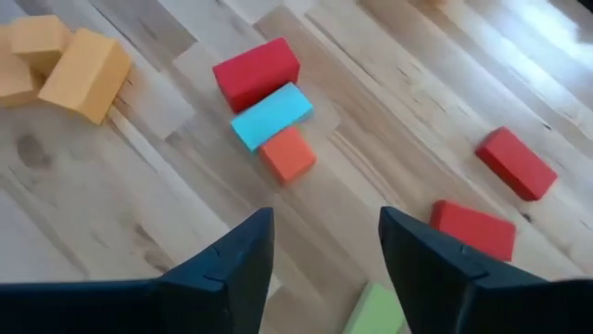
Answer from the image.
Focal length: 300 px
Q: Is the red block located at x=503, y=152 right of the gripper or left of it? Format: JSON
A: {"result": "right"}
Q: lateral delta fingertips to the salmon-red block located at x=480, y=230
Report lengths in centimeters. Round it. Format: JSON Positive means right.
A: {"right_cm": 12}
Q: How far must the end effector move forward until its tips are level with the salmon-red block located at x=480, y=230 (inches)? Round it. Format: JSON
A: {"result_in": 4}
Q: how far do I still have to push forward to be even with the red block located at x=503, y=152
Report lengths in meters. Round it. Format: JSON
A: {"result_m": 0.14}
